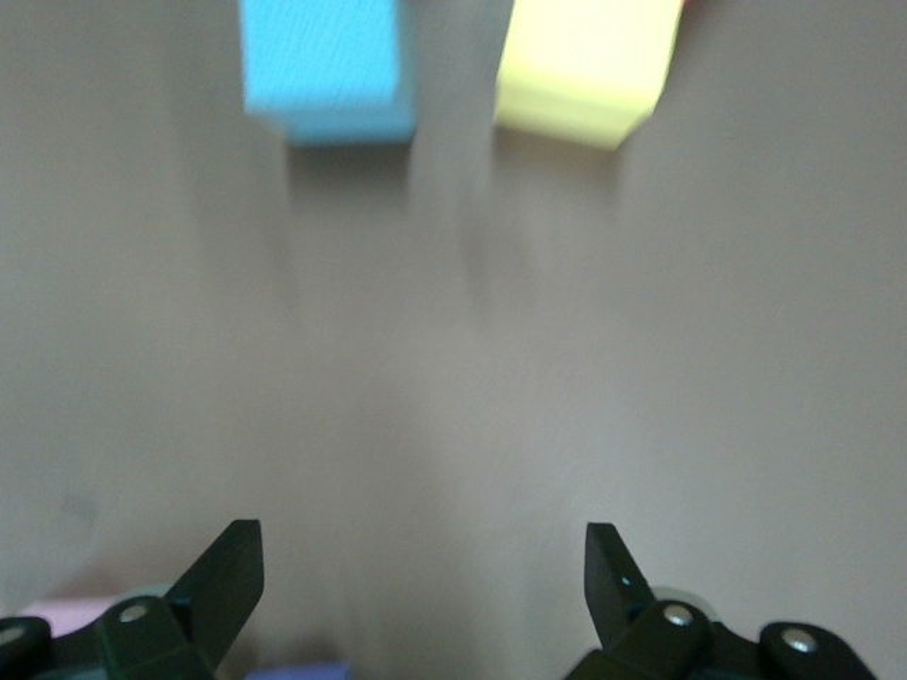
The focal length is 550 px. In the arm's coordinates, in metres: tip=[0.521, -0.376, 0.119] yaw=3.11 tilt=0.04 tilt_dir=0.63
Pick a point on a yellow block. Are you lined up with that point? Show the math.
Yellow block: at (584, 63)
Spot straight below the gripper: (445, 437)
Gap right in the image: about 0.059 m
Gap up in the image: about 0.164 m
Image right, in the arm's axes = (cos(yaw), sin(yaw)) = (cos(3.11), sin(3.11)) = (-1.000, 0.032)
Image up, in the arm's axes = (-sin(yaw), cos(yaw)) = (-0.032, -1.000)
Move = gap right * image right + gap up * image up = 0.059 * (-1.000, 0.032) + 0.164 * (-0.032, -1.000) = (-0.064, -0.162) m
Target = tip + move = (0.521, -0.376) + (-0.064, -0.162) = (0.457, -0.538) m
Distance to move = sqrt((-0.064)^2 + (-0.162)^2) = 0.174 m
Lined up (within 0.02 m)? 0.174 >= 0.02, so no
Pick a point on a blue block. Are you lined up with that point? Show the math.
Blue block: at (329, 67)
Spot straight below the gripper: (445, 437)
Gap right in the image: about -0.039 m
Gap up in the image: about 0.164 m
Image right, in the arm's axes = (cos(yaw), sin(yaw)) = (cos(3.11), sin(3.11)) = (-1.000, 0.032)
Image up, in the arm's axes = (-sin(yaw), cos(yaw)) = (-0.032, -1.000)
Move = gap right * image right + gap up * image up = -0.039 * (-1.000, 0.032) + 0.164 * (-0.032, -1.000) = (0.034, -0.165) m
Target = tip + move = (0.521, -0.376) + (0.034, -0.165) = (0.555, -0.541) m
Distance to move = sqrt(0.034^2 + (-0.165)^2) = 0.168 m
Lined up (within 0.02 m)? 0.168 >= 0.02, so no
